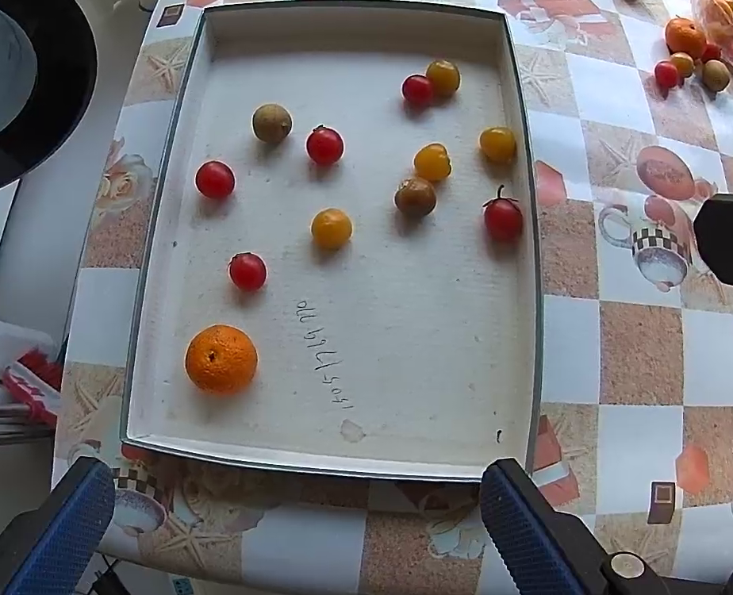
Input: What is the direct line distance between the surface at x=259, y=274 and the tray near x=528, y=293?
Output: about 14.6 cm
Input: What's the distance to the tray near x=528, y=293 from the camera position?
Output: about 25.4 cm
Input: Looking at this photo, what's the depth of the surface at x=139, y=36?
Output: about 100.9 cm
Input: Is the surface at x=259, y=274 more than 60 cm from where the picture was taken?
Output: no
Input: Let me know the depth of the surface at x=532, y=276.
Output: about 24.8 cm
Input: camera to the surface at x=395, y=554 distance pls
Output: about 23.7 cm
